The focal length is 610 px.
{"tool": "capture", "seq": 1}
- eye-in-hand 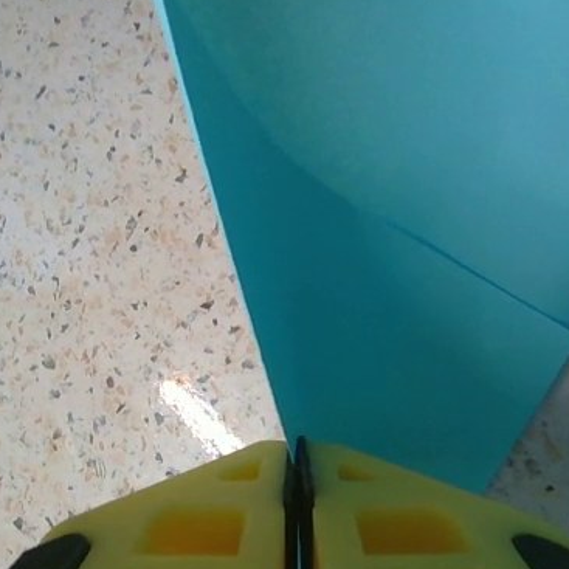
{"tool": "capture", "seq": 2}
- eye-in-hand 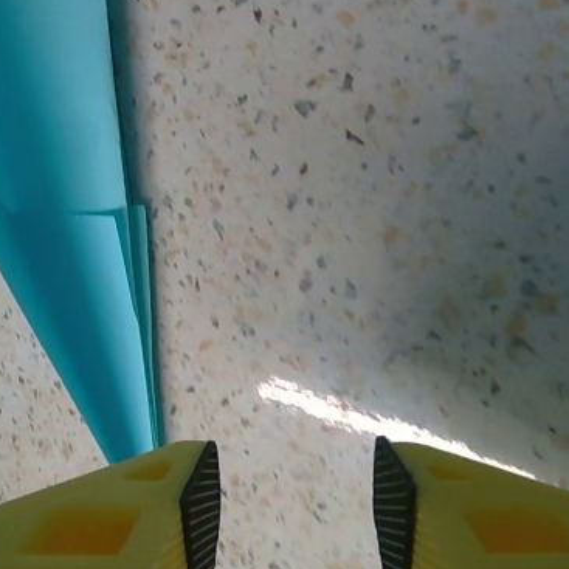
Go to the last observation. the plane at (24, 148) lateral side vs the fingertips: left
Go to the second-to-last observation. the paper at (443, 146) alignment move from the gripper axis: right by 3.0 centimetres and up by 3.6 centimetres
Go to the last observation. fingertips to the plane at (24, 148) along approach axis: 8.5 centimetres
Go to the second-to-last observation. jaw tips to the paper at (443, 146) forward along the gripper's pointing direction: 5.1 centimetres
